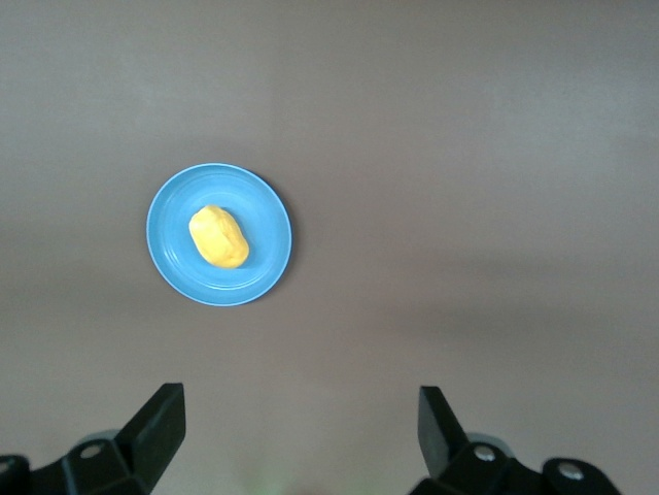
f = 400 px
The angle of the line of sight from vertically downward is 11 degrees.
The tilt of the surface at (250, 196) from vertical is 82 degrees.
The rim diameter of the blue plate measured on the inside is 19 cm.
